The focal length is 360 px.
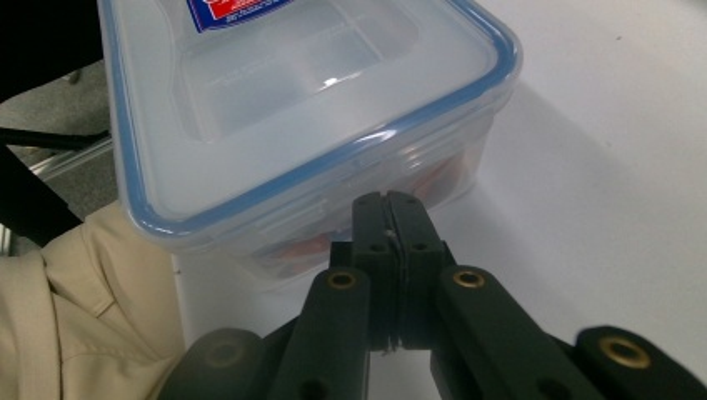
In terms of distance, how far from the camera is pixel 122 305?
0.936 feet

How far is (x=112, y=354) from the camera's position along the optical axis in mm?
267

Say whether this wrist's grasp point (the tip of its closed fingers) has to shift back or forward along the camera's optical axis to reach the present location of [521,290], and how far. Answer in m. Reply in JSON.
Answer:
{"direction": "forward", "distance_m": 0.026}

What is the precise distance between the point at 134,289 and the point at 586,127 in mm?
324

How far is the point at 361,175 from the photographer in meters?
0.10

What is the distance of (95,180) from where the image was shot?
1.12m

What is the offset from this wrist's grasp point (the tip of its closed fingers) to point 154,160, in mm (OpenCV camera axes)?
(-76, -20, 9)

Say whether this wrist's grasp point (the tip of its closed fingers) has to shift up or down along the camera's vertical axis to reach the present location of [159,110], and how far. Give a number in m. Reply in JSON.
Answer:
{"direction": "up", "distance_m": 0.040}

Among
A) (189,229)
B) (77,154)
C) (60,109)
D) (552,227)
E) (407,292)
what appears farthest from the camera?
(60,109)

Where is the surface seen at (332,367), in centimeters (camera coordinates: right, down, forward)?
(-0.3, 2.3, 5.0)

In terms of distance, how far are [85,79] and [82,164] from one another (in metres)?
0.47

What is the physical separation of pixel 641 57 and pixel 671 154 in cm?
5.8

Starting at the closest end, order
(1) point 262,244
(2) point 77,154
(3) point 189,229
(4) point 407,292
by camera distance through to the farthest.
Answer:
(4) point 407,292 → (3) point 189,229 → (1) point 262,244 → (2) point 77,154

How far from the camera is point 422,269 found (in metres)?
0.08

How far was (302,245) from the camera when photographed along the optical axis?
5.19 inches

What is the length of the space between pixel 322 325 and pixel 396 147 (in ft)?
0.22

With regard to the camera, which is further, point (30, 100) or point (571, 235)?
point (30, 100)

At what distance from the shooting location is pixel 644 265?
13.4cm

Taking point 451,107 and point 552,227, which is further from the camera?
point 552,227

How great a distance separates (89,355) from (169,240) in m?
0.23

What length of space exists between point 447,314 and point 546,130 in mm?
139

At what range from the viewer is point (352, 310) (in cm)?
6.2

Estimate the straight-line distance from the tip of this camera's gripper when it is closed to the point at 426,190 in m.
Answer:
0.04

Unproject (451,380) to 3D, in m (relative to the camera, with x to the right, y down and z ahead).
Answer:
(0.018, 0.033, 0.066)

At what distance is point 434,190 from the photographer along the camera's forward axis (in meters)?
0.15

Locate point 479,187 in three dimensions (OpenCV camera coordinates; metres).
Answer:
(0.057, -0.005, 0.163)

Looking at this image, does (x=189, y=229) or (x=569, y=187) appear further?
(x=569, y=187)
